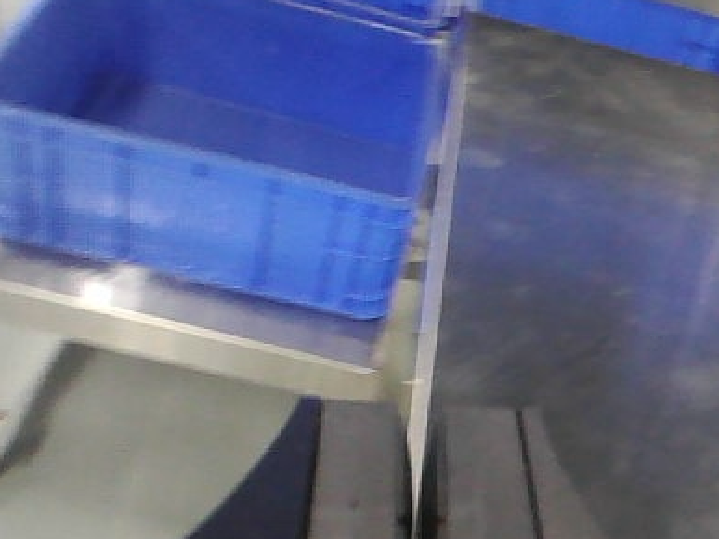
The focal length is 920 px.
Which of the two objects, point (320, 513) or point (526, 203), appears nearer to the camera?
point (320, 513)

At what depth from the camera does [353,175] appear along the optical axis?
3.506ft

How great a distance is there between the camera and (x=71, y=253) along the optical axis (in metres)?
0.895

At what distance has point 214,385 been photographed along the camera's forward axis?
4.262 ft

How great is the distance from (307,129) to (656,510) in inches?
32.49

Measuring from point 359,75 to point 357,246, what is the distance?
304 mm

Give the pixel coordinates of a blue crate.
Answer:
(209,142)

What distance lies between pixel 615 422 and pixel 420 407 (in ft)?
0.263

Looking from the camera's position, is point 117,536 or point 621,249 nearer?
point 621,249

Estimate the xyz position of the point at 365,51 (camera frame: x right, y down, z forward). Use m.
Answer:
(0.006, -0.246, 1.037)

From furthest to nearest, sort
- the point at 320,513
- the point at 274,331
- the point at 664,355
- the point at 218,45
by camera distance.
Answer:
the point at 218,45
the point at 274,331
the point at 664,355
the point at 320,513

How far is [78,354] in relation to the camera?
4.213ft

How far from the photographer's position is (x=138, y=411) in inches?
48.83

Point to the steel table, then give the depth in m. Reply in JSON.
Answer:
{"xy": [710, 344], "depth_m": 0.420}

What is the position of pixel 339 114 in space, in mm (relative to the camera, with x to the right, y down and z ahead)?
(-24, -184, 1095)

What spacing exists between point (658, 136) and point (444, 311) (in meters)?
0.221

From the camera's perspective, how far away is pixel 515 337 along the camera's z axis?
1.308ft

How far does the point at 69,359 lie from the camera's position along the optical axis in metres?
1.274

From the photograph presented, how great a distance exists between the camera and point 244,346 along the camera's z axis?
0.846 m
